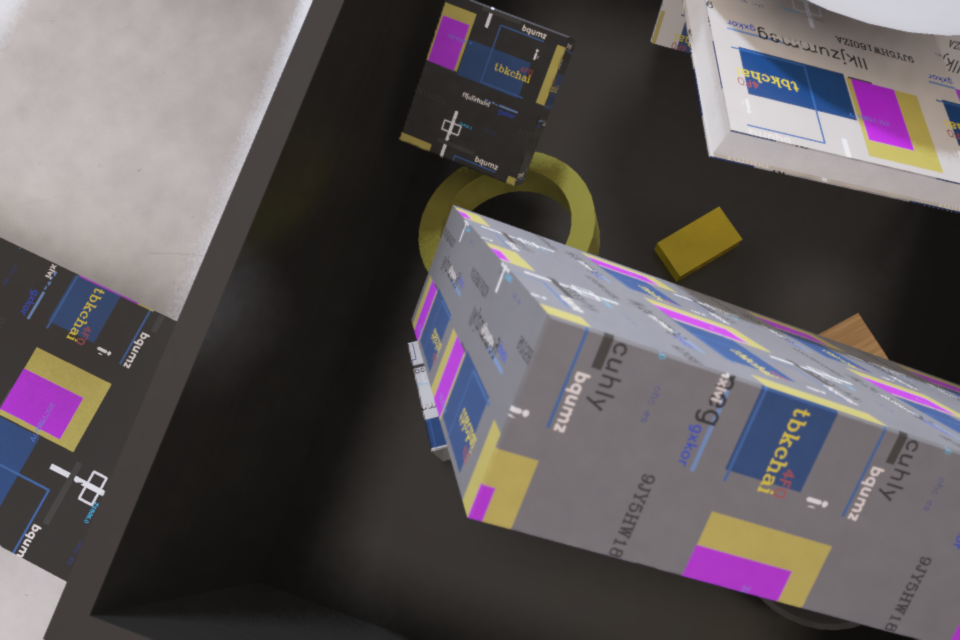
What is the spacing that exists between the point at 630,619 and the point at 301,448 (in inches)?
8.82

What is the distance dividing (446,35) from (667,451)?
325mm

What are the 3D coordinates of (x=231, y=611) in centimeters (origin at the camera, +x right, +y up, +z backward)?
(-12.0, -14.1, -42.6)

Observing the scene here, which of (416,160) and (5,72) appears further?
(5,72)

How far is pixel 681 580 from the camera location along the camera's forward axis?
52.9cm

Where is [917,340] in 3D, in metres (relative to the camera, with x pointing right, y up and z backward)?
(0.277, -0.013, -0.555)

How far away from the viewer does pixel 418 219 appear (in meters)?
0.591

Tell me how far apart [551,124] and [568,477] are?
41.9 centimetres

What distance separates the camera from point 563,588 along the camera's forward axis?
53.1cm

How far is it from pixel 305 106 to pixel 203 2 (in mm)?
321

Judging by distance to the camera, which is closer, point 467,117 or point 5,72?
point 467,117

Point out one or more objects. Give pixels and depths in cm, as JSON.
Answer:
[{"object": "block", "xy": [698, 244], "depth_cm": 56.3}]

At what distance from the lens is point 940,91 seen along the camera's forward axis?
1.359 feet

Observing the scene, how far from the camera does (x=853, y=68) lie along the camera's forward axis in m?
0.402

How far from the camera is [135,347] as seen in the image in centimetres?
55.0

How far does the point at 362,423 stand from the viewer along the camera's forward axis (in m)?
0.560

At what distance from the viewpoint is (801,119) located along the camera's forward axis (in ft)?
1.219

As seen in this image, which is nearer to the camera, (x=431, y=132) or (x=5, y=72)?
(x=431, y=132)
